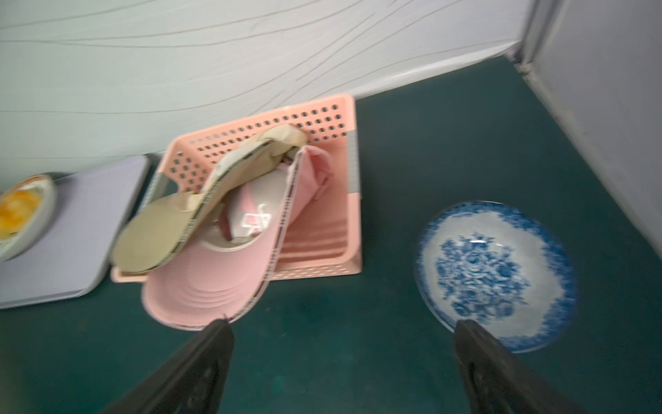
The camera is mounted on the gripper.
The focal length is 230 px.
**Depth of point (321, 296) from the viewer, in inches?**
11.1 in from the camera.

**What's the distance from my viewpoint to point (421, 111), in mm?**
374 mm.

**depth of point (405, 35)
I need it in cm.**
The depth is 37.1 cm.

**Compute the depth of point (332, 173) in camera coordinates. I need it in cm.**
The camera is 34.4 cm from point (332, 173).

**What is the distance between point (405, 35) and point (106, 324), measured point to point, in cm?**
I get 62.2 cm.

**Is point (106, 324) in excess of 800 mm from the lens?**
No.

